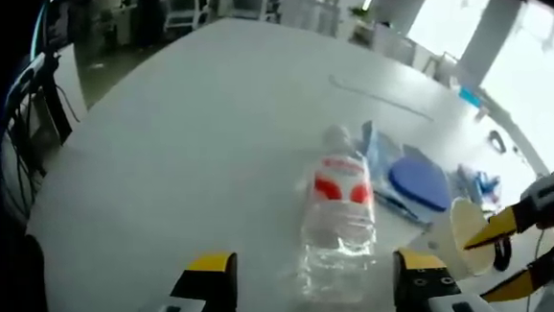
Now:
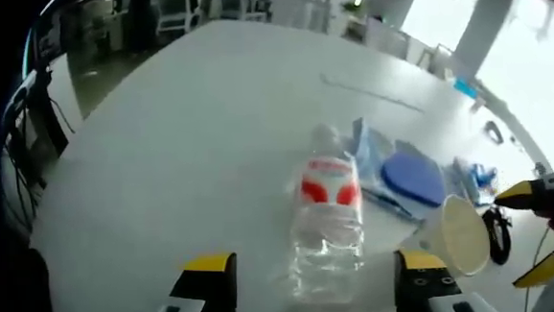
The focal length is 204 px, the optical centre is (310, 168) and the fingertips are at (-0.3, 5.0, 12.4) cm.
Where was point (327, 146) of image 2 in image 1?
[339, 146]
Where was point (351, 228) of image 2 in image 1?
[363, 227]
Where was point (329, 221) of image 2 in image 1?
[342, 218]
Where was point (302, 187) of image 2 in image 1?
[315, 185]
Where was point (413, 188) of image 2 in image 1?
[419, 192]
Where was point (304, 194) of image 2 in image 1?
[317, 191]
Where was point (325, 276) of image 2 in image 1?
[334, 275]
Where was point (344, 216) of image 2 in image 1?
[357, 214]
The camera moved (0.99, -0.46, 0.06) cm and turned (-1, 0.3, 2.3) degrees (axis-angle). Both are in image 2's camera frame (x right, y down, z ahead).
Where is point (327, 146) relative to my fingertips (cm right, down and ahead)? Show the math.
In image 1: (339, 146)
Lens distortion: small
Without the rotation = (339, 146) rotated by (1, -0.3, -2.3) degrees = (337, 141)
Shift in x = 337 - 327 = 10 px
Pixels from centre = 337 - 310 = 27 px
Depth = (focal length · move right - pixels from centre · move ahead) / shift = (204 · 0.99 - 27 · 0.06) / 10 = (201.96 - 1.62) / 10 = 200.34 / 10 = 20.0 cm
Right of the camera = (x - centre x) · depth / focal length = (327 - 310) · 20.0 / 204 = 1.7 cm
Down from the camera = (y - centre y) · depth / focal length = (146 - 168) · 20.0 / 204 = -2.2 cm
From the fingertips = (right, down, depth) - fingertips = (1.7, -2.2, 20.0) - (-0.3, 5.0, 12.4) = (2.0, -7.2, 7.6) cm
Between the fingers? no
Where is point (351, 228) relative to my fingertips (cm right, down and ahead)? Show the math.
In image 1: (363, 227)
Lens distortion: too large to triangulate
Depth by eye ≈ 13.4 cm
Right of the camera ≈ 2.8 cm
Down from the camera ≈ 4.2 cm
From the fingertips = (right, down, depth) - fingertips = (2.8, 4.2, 13.4) - (-0.3, 5.0, 12.4) = (3.1, -0.8, 1.0) cm
Between the fingers? maybe
